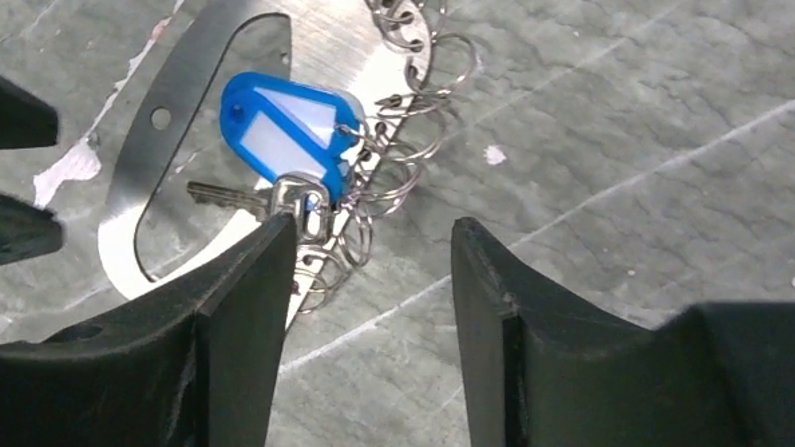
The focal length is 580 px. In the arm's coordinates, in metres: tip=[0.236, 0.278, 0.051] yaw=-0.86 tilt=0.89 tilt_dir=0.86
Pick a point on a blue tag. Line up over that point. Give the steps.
Blue tag: at (284, 118)
Going straight down, the gripper lands at: (401, 214)
Gap right in the picture ~ -0.037 m
Gap up in the picture ~ 0.031 m
Picture right, in the arm's axes = (cos(yaw), sin(yaw)) = (cos(-0.86), sin(-0.86)) = (0.652, -0.758)
Picture up, in the arm's axes = (-sin(yaw), cos(yaw)) = (0.758, 0.652)
Move = gap right * picture right + gap up * picture up = -0.037 * (0.652, -0.758) + 0.031 * (0.758, 0.652) = (-0.001, 0.048) m
Target = tip + move = (0.236, 0.278) + (-0.001, 0.048) = (0.235, 0.326) m
Length of the move = sqrt((-0.001)**2 + 0.048**2) = 0.048 m
Lined up before moving (within 0.02 m)? 0.048 >= 0.02, so no
